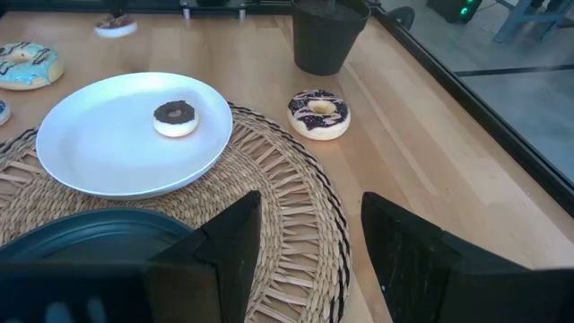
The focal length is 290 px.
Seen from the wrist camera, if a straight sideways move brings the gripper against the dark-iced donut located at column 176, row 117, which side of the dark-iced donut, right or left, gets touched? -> right
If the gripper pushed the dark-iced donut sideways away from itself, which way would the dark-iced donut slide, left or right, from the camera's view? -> left
